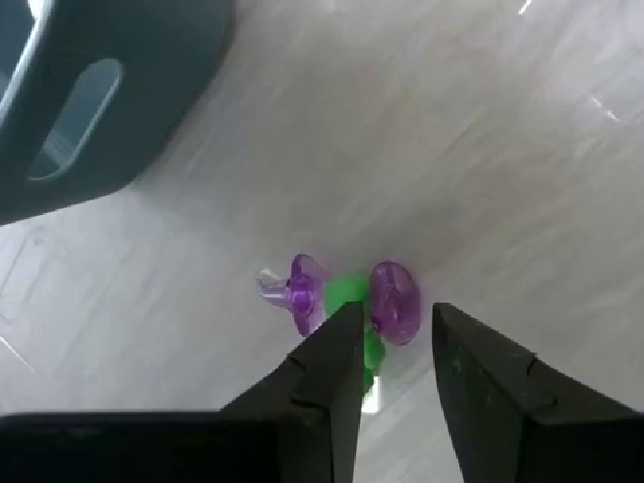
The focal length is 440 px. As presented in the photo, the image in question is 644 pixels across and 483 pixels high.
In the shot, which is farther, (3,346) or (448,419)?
(3,346)

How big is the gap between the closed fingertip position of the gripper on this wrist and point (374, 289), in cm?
1.5

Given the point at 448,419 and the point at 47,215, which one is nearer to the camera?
the point at 448,419

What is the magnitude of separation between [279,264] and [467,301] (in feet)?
0.19

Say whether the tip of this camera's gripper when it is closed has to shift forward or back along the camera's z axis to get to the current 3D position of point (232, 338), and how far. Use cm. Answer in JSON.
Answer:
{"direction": "forward", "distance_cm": 3.9}

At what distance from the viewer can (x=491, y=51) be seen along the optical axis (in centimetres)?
10.2

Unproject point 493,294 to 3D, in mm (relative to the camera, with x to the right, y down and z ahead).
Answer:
(46, 14, 113)

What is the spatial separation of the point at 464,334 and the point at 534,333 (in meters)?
0.04

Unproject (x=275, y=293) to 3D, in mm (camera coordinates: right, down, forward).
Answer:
(-14, 16, 136)

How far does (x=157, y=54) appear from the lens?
0.10 m

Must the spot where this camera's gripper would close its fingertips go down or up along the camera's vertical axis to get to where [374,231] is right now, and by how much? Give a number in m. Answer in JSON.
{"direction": "up", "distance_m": 0.023}

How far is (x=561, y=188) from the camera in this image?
0.10 m

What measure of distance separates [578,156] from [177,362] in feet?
0.47

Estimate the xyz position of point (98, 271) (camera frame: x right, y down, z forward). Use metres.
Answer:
(-0.080, 0.011, 0.163)

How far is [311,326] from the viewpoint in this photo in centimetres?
12.7

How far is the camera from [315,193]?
126 mm

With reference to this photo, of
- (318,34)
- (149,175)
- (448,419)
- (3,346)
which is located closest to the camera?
(448,419)

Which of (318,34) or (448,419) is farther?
(318,34)

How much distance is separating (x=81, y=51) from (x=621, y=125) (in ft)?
0.38

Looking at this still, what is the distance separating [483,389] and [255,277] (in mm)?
85

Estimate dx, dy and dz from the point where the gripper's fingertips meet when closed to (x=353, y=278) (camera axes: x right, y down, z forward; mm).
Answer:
(-10, -10, 16)

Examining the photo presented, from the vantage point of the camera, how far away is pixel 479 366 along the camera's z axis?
0.234ft

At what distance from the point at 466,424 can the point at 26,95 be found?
3.89 inches

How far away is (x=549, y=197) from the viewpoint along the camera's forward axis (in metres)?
0.10

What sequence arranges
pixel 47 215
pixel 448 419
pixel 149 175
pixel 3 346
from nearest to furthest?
pixel 448 419 < pixel 149 175 < pixel 47 215 < pixel 3 346

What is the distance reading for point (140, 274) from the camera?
0.514 ft

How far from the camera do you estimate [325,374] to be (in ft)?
0.22
